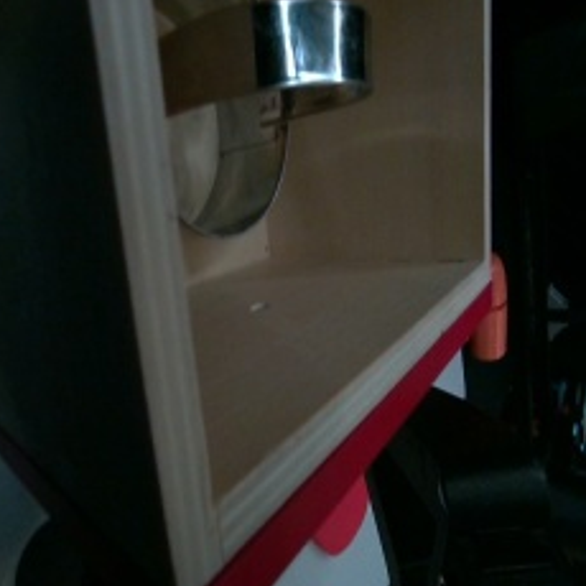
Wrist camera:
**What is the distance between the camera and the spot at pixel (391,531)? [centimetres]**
Around 10.5 cm

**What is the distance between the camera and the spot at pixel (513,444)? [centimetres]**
Around 7.7 cm

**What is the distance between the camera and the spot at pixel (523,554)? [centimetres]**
Around 6.9 cm

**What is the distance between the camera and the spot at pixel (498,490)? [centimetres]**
Around 7.1 cm

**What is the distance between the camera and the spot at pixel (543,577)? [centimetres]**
Around 6.6 cm

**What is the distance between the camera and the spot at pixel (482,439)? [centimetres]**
Around 7.9 cm

